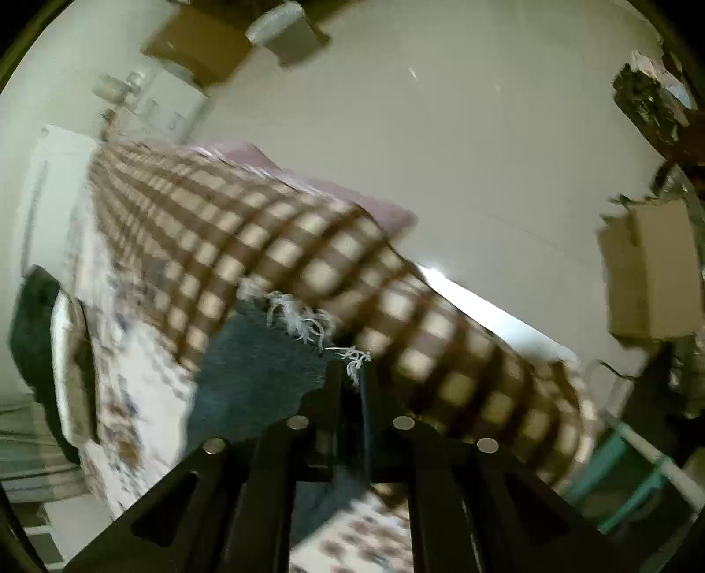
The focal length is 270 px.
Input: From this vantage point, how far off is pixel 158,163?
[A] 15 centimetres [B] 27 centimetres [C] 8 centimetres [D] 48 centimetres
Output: [B] 27 centimetres
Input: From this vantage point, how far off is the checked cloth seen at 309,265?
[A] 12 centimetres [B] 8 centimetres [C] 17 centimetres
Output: [C] 17 centimetres
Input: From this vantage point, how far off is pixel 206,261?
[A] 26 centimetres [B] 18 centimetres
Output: [B] 18 centimetres
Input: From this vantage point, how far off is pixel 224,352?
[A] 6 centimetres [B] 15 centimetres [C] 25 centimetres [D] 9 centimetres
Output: [B] 15 centimetres
